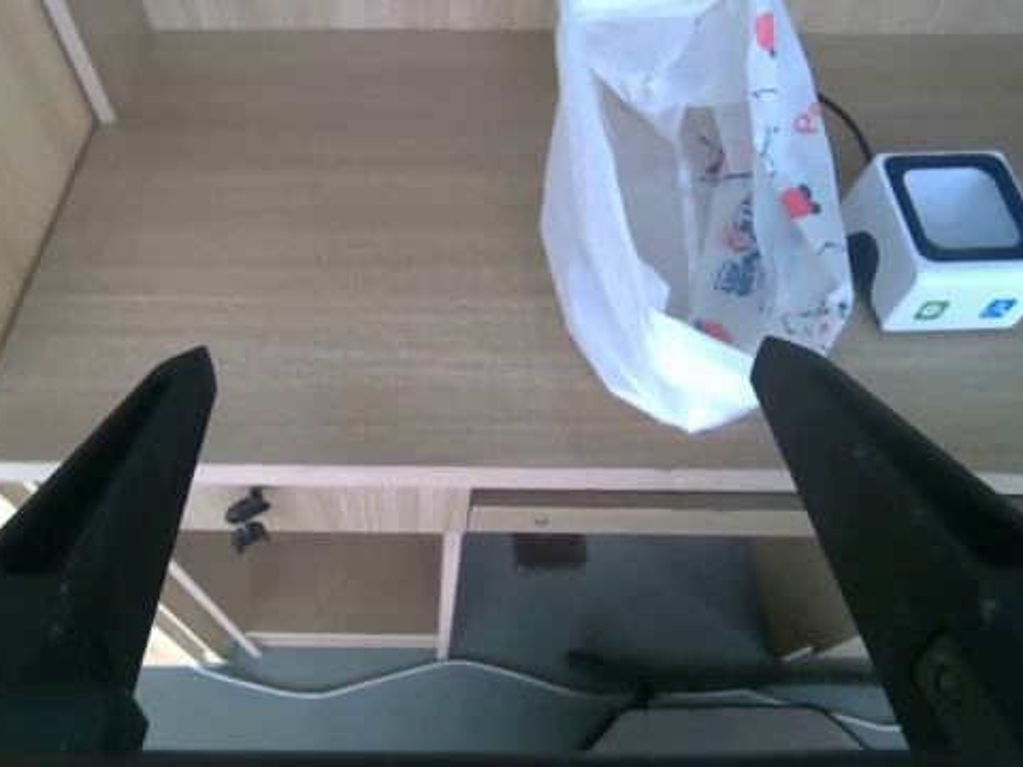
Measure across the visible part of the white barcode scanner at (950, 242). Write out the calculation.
Real size ≈ 12.1 cm
Endpoints: (948, 154), (952, 329)
Size in pixels = sqrt((952 - 948)^2 + (329 - 154)^2) = 175 px
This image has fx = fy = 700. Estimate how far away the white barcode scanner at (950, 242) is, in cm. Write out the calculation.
Distance = focal length * real size / size in pixels = 700 * 12.1 / 175 = 48.4 cm
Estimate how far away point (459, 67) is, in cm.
63.7
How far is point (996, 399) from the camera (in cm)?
45.2
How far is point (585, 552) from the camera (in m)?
1.127
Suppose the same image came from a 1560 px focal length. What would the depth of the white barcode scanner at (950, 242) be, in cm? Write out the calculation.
Distance = focal length * real size / size in pixels = 1560 * 12.1 / 175 = 107.9 cm
